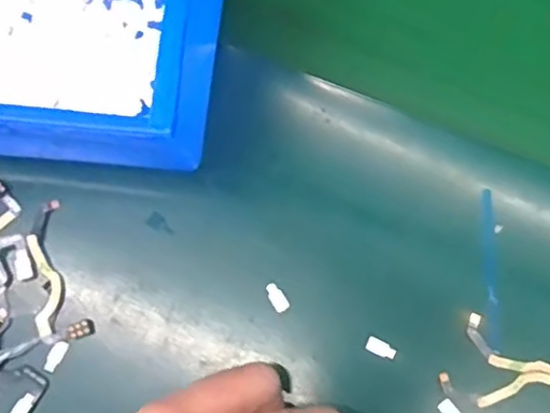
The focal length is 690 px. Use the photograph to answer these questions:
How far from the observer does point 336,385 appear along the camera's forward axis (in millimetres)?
250

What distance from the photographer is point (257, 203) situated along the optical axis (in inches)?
10.55

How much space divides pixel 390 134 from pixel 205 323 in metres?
0.100

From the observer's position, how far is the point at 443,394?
24.4 cm

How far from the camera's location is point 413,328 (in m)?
0.250

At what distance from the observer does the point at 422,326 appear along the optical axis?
25.0 cm

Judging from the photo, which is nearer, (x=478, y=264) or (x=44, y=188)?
(x=478, y=264)

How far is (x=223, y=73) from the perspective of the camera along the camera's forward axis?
0.913 feet

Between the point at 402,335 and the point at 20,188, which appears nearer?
the point at 402,335

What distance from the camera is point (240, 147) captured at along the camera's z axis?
0.900 ft

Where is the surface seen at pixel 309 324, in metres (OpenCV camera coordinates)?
(0.013, 0.043, 0.256)

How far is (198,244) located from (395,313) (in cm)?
7.9

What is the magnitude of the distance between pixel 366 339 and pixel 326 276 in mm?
27

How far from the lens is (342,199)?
0.861ft

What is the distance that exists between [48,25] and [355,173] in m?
0.140

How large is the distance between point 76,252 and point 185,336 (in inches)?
2.11

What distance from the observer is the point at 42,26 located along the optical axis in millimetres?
291

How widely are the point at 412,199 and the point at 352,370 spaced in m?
0.067

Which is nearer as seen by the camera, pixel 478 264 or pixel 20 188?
pixel 478 264

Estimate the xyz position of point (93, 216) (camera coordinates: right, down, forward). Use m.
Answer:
(-0.070, 0.004, 0.276)

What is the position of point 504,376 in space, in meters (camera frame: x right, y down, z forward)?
(0.082, 0.061, 0.243)
